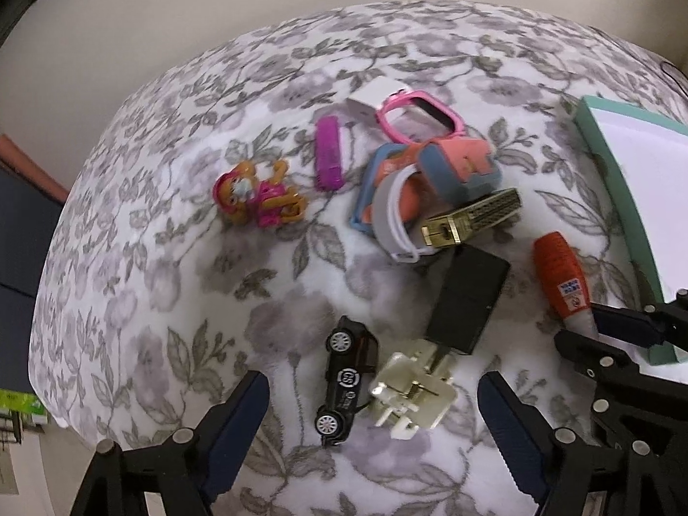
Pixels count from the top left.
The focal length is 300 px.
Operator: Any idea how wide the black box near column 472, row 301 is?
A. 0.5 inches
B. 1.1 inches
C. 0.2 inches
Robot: B.
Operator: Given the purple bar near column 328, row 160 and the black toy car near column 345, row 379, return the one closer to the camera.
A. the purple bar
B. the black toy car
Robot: B.
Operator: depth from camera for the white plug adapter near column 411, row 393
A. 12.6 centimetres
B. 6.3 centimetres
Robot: A.
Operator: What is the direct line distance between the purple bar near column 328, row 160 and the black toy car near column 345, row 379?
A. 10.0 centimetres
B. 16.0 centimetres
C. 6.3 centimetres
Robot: B.
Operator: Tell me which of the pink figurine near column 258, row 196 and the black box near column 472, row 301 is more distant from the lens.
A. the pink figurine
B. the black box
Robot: A.
